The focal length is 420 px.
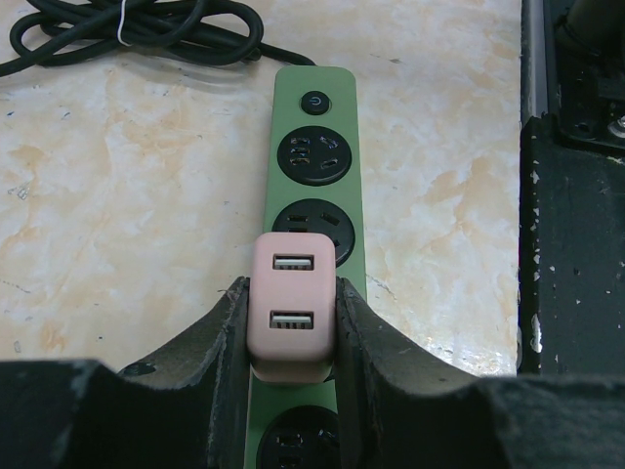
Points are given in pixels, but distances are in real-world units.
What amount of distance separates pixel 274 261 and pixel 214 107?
16.4 cm

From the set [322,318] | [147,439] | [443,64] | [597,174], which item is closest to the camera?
[147,439]

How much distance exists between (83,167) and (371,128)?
0.557ft

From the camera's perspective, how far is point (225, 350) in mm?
88

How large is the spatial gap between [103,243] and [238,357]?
0.155 meters

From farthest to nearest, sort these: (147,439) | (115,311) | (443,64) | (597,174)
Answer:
1. (443,64)
2. (597,174)
3. (115,311)
4. (147,439)

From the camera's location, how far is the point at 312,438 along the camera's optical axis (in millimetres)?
146

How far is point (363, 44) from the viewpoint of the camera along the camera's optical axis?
298mm

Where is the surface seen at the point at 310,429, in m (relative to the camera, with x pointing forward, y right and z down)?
(0.148, -0.001, 0.069)

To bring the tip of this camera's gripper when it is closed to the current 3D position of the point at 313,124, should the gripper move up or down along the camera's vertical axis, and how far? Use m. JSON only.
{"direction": "up", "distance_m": 0.076}

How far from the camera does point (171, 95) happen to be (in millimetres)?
262

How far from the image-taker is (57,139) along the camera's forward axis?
240 mm

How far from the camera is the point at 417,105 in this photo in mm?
272

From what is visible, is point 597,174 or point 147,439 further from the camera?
point 597,174

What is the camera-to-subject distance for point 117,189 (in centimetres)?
22.6

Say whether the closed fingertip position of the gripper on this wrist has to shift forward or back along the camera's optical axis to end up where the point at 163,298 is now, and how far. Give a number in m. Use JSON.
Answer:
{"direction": "forward", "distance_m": 0.049}

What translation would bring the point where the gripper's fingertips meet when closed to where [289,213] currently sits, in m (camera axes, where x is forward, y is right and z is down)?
(0.040, -0.003, -0.029)

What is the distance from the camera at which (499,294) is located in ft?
0.697

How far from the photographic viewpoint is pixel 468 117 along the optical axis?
0.886 feet

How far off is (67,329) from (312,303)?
0.434 ft

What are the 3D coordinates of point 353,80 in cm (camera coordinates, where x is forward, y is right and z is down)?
(23.9, 2.3, -8.7)

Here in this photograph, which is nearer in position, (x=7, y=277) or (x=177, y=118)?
(x=7, y=277)

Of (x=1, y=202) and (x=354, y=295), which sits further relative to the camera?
(x=1, y=202)

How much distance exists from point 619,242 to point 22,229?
0.313 metres

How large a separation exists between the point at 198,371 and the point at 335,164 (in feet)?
0.491

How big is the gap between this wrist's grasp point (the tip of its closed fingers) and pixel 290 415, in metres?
0.045

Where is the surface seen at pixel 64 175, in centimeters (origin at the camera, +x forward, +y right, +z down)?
(22.8, -13.8, -3.3)
